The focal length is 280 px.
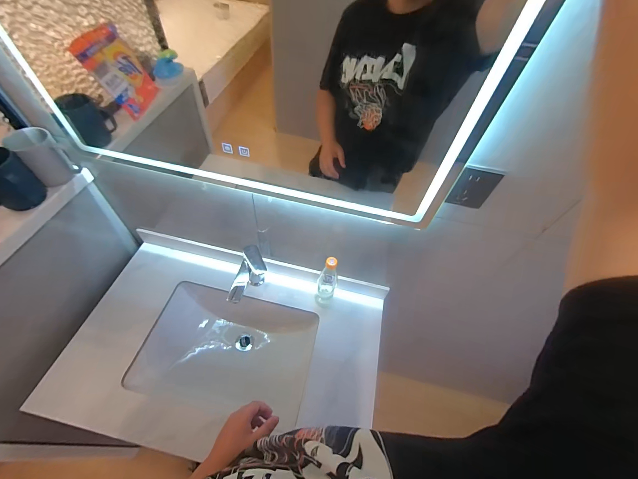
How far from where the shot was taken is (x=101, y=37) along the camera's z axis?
2.362ft

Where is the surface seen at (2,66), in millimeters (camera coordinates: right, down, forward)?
(-572, -312, 511)

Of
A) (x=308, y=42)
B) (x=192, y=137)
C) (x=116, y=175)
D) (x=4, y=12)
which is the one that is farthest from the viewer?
(x=308, y=42)

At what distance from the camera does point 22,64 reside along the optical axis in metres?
0.480

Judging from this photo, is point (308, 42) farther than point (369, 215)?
Yes

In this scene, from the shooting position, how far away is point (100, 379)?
2.174 ft

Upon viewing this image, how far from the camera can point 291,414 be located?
2.197ft

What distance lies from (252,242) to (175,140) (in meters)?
0.525

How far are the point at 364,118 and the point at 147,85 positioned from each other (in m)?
0.684

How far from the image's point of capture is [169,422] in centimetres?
64.4

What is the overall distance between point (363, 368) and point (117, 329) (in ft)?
2.104

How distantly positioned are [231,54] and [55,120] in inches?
82.06

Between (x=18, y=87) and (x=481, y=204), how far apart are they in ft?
2.979

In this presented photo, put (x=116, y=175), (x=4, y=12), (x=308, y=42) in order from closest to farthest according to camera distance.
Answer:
(x=4, y=12) → (x=116, y=175) → (x=308, y=42)

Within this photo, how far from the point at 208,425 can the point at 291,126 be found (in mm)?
2220

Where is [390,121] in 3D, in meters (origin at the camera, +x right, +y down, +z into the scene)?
(0.202, -0.333, 0.800)

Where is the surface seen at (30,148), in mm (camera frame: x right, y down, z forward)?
(-591, -186, 579)

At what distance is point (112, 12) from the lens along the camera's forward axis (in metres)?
0.739

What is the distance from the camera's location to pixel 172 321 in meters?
0.799

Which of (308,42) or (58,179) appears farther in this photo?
(308,42)

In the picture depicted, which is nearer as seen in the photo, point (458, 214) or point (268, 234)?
point (458, 214)

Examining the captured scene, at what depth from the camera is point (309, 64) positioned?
2.086 meters

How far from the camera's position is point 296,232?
2.512 ft
